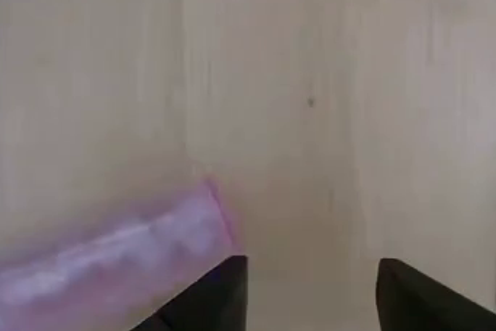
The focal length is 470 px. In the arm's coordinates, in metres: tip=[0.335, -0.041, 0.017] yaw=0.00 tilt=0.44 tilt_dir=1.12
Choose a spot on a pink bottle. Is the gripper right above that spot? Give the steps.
Pink bottle: at (86, 286)
Spot straight below the gripper: (291, 270)
Gap right in the picture ≈ -0.055 m
Gap up in the picture ≈ -0.003 m
Picture right, in the arm's axes = (cos(yaw), sin(yaw)) = (cos(0.00), sin(0.00)) = (1.000, 0.000)
Picture up, in the arm's axes = (-sin(yaw), cos(yaw)) = (0.000, 1.000)
Move = gap right · picture right + gap up · picture up = -0.055 · (1.000, 0.000) + (-0.003) · (0.000, 1.000) = (-0.055, -0.003) m
Target = tip + move = (0.335, -0.041) + (-0.055, -0.003) = (0.280, -0.044) m
Length of the move = √((-0.055)² + (-0.003)²) = 0.055 m
Lined up (within 0.02 m)? 0.055 ≥ 0.02, so no
